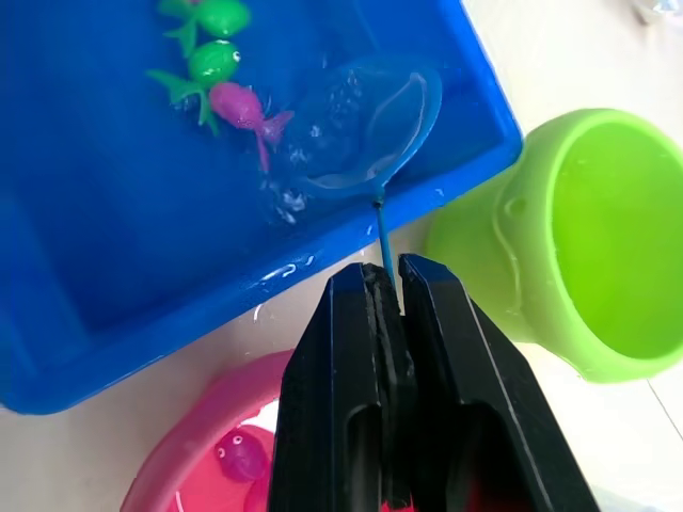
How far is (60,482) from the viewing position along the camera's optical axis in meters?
0.144

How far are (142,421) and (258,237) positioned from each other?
3.29 inches

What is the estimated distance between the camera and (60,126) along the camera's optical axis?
0.519 ft

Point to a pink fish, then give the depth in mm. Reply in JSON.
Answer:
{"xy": [241, 109], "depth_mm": 176}

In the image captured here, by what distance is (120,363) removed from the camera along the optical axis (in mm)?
107

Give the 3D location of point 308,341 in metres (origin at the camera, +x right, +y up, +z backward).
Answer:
(-0.005, -0.014, -0.066)

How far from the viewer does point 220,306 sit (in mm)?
118

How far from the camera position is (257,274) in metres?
0.124

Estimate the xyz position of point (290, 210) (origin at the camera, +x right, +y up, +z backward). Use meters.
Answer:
(-0.022, 0.018, -0.181)

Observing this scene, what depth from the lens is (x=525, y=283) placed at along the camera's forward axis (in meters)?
0.166

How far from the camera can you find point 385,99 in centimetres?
17.1

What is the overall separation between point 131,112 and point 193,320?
102 mm

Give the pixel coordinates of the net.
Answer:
(367, 129)

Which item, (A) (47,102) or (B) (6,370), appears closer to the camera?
(B) (6,370)

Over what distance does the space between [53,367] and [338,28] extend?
18.6 cm

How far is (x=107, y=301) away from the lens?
0.153 meters

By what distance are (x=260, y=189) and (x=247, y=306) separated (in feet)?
0.243

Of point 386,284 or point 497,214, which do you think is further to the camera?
point 497,214

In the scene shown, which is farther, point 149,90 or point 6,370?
point 149,90
